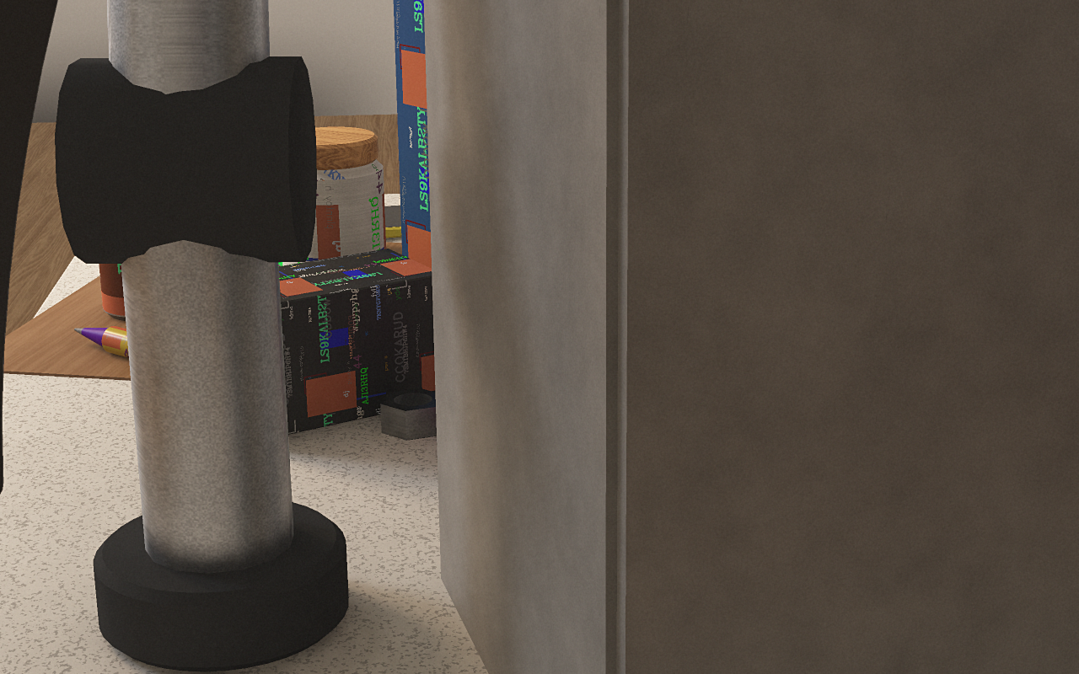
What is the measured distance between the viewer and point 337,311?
0.96 metres

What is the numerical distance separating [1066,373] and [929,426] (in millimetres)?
47

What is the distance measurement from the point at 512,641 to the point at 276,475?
13.1cm

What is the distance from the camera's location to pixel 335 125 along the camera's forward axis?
5530mm

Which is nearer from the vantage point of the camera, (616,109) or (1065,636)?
(616,109)

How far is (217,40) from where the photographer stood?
26.37 inches

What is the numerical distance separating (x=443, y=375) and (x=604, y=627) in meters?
0.23

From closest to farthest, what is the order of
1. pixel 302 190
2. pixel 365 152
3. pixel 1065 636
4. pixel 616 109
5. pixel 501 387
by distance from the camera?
pixel 616 109 < pixel 1065 636 < pixel 501 387 < pixel 302 190 < pixel 365 152

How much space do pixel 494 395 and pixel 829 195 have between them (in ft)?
0.63

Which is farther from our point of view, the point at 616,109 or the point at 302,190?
the point at 302,190

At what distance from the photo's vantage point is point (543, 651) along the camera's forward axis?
0.62 metres

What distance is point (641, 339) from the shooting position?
0.50 metres

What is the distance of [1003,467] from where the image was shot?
1.792ft

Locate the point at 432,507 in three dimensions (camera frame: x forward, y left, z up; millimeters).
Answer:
(872, 53, -84)

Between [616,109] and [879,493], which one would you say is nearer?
[616,109]

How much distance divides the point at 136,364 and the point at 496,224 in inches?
6.82

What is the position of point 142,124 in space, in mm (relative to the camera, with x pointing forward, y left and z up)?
(663, 148, 79)

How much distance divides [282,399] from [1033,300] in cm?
32.3

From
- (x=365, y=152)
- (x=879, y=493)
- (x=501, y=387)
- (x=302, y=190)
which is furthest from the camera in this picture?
(x=365, y=152)

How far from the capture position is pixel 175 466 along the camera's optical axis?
2.330 ft

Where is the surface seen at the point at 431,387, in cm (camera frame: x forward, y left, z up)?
(100.5, 6.1, -2.8)

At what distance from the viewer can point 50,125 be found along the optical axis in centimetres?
556.4

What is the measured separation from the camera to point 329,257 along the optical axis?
41.51 inches
